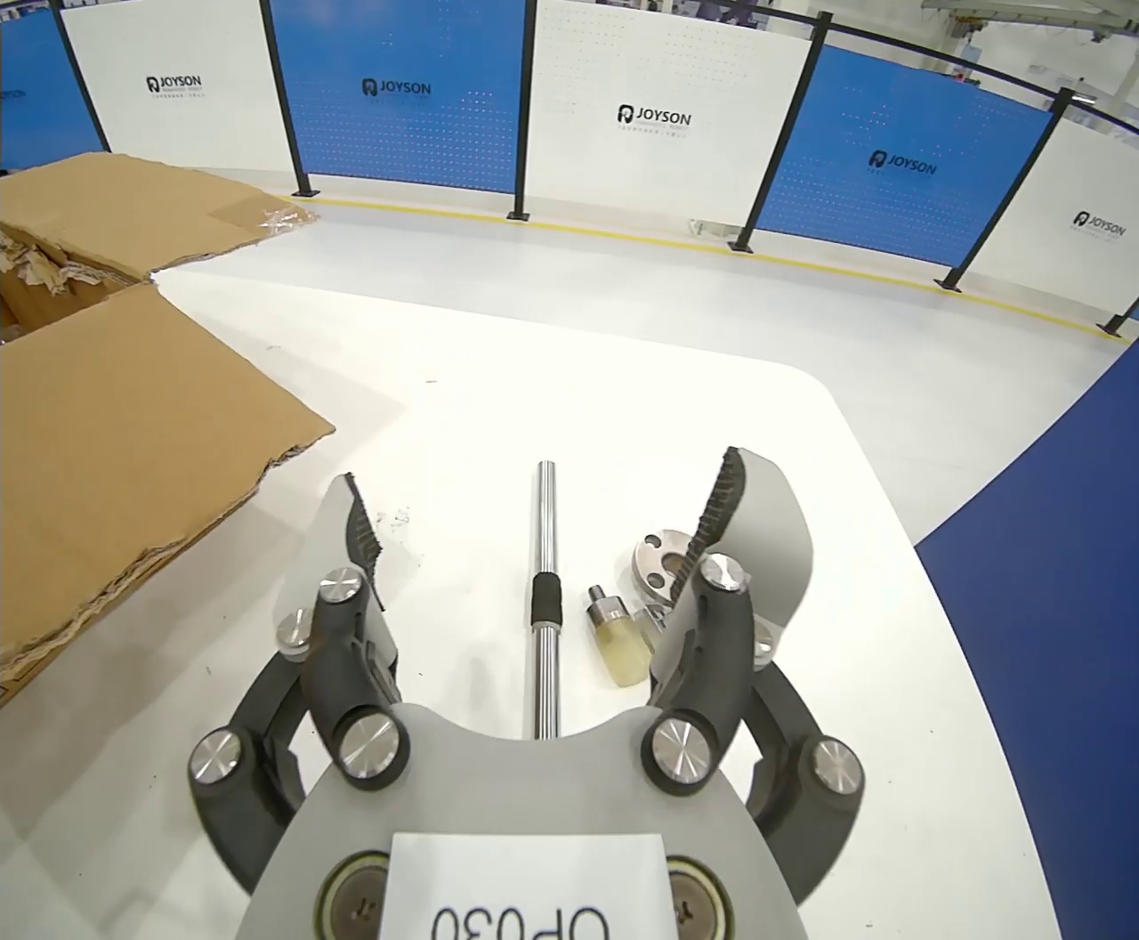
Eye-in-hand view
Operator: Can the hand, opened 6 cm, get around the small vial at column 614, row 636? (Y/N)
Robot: Y
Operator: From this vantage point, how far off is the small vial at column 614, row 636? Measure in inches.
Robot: Roughly 9.9 in
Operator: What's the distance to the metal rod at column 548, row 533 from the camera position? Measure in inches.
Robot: Roughly 12.3 in
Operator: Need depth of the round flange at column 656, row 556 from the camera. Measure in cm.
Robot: Roughly 28.5 cm
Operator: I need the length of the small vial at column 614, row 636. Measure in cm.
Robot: Roughly 6.2 cm
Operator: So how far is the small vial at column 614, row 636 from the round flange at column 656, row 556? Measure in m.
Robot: Roughly 0.062 m
